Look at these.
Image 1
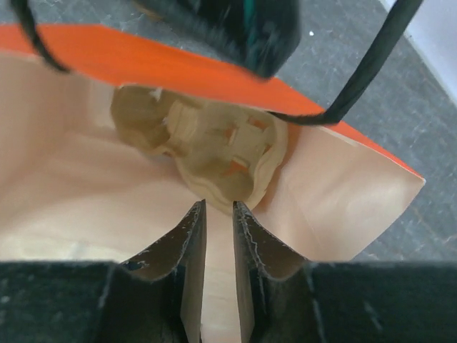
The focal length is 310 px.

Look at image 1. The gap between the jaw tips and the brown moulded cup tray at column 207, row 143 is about 16.5 centimetres.
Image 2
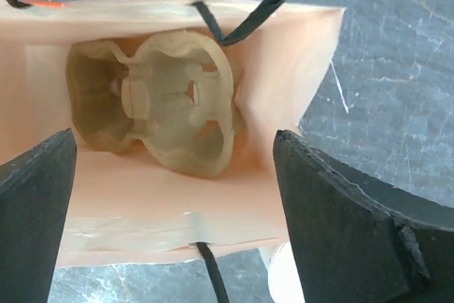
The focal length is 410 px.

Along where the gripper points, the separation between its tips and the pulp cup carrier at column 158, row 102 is 12.3 centimetres.
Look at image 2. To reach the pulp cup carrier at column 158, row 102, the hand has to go left.
